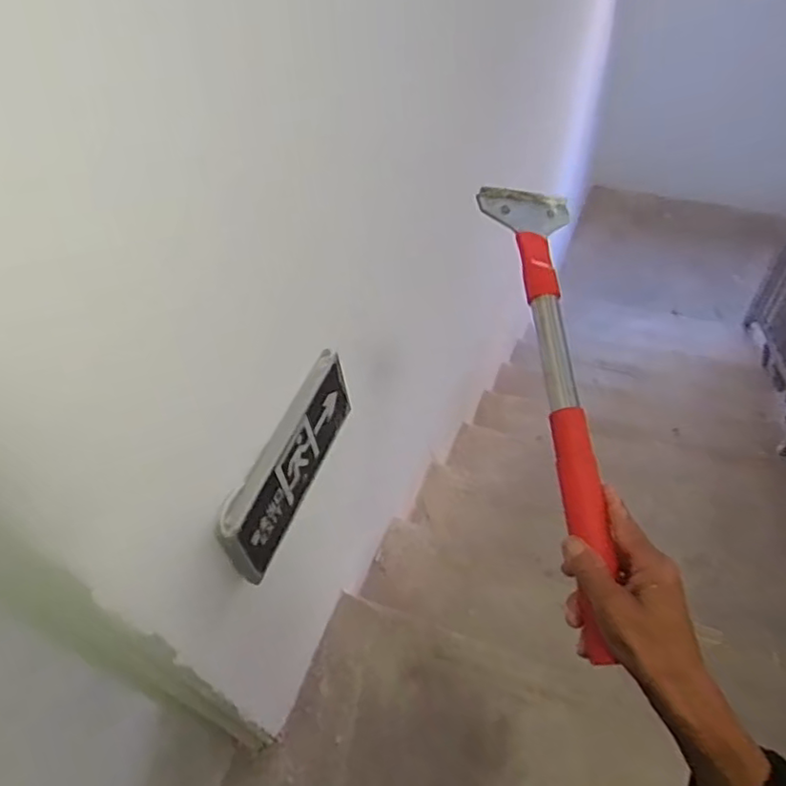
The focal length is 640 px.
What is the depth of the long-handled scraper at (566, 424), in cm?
47.2
